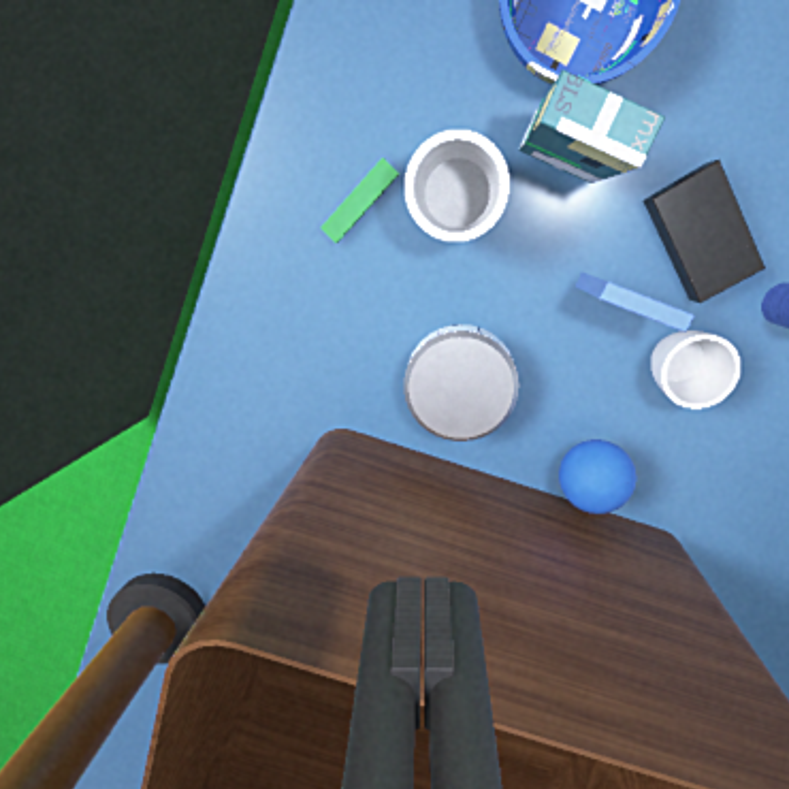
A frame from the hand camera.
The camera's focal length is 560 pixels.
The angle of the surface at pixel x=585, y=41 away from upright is 90 degrees.
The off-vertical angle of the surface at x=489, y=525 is 0 degrees.
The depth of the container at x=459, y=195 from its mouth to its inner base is 2.7 inches.
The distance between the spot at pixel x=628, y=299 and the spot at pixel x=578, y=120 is 4.3 inches.
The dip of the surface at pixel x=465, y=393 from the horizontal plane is 0 degrees.
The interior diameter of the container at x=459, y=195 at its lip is 2.0 inches.
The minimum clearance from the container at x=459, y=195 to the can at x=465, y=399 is 2.5 inches.
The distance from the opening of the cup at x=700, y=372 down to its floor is 1.6 inches.
